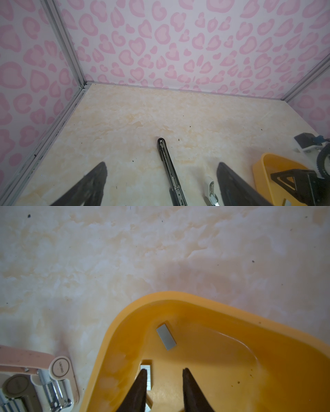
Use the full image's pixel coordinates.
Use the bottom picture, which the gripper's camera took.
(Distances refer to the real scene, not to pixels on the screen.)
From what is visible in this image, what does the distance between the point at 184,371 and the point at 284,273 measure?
0.495 ft

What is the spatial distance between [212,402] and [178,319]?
0.312 feet

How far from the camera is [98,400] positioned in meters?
0.090

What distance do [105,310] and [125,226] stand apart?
4.25 inches

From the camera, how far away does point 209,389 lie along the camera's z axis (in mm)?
130

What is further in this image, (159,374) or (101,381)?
(159,374)

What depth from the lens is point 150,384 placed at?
5.36 inches

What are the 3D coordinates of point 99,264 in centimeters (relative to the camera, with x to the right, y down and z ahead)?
(-8.7, -5.6, 15.6)

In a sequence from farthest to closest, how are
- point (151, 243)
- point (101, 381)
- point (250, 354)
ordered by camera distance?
1. point (151, 243)
2. point (250, 354)
3. point (101, 381)

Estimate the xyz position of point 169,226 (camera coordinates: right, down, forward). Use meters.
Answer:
(0.007, -0.098, 0.147)

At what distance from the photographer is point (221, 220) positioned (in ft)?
0.460

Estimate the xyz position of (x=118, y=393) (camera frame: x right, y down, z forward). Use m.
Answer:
(-0.047, 0.082, 0.119)

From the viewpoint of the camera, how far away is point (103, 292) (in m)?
0.154

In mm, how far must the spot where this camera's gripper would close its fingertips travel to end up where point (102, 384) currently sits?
47

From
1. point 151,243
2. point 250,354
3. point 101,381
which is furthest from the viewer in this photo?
point 151,243

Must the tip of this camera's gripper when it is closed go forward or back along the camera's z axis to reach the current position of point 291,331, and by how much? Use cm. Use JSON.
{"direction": "back", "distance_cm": 2.5}

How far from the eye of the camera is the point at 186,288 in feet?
0.464

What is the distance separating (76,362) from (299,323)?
0.888 ft

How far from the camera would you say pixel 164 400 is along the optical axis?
0.136m

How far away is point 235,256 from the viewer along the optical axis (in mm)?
136

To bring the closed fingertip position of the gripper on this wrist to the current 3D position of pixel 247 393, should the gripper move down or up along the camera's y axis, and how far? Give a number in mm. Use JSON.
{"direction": "down", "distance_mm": 35}

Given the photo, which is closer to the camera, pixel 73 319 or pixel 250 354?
pixel 250 354

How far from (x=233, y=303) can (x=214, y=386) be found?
92 mm

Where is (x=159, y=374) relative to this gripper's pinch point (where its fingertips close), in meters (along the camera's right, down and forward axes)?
(-0.005, 0.023, 0.044)

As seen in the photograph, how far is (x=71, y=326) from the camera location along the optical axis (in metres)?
0.157

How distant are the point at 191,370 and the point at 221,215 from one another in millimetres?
179

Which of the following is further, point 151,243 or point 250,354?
point 151,243
